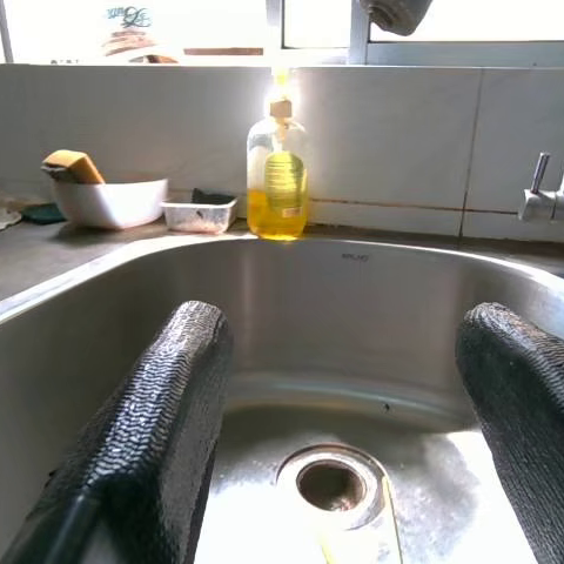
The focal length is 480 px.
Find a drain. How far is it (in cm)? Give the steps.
Position in the image: (330, 484)
Edge pixels: (297, 485), (364, 485)
Size in pixels = 364 - 297 = 67 px
Real size ≈ 6.4 cm
Depth = focal length * real size / size in pixels = 480 * 6.4 / 67 = 45.9 cm
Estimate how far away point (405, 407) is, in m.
0.538
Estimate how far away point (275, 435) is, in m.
0.512
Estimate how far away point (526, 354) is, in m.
0.078
